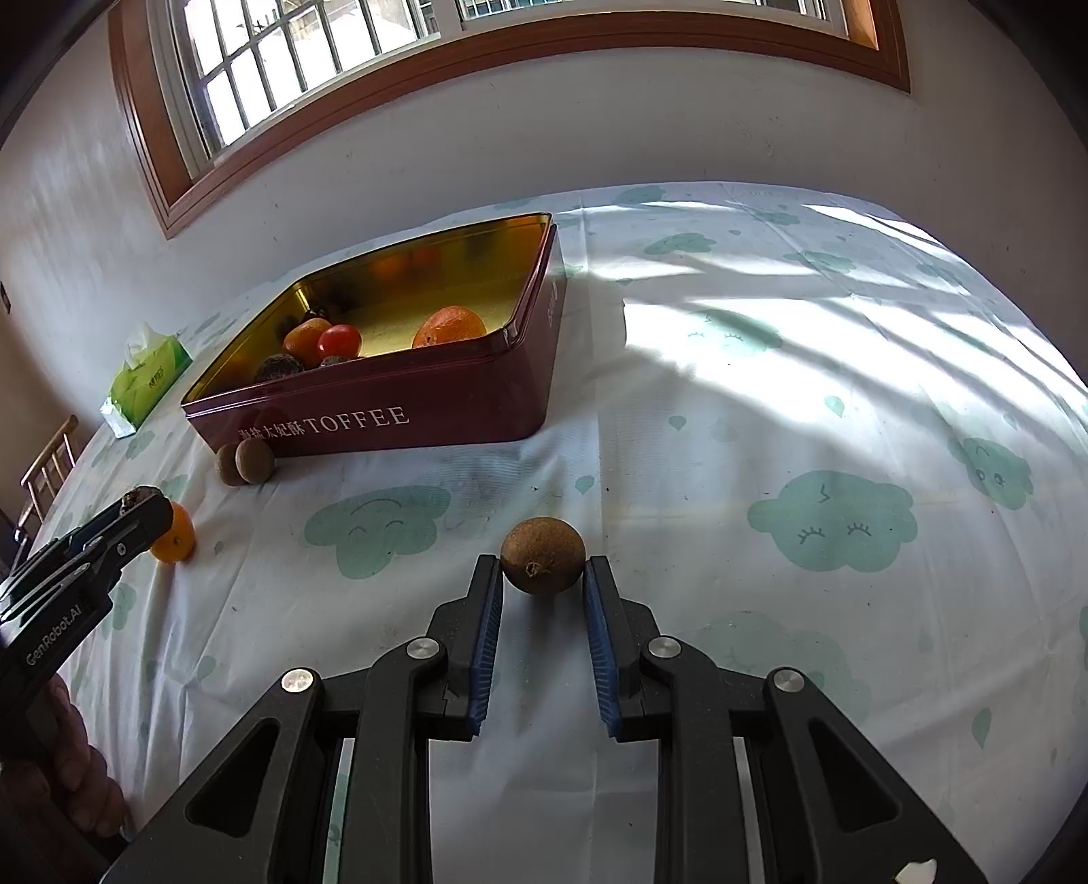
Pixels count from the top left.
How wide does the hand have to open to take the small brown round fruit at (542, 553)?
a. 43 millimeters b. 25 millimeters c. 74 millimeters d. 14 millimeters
b
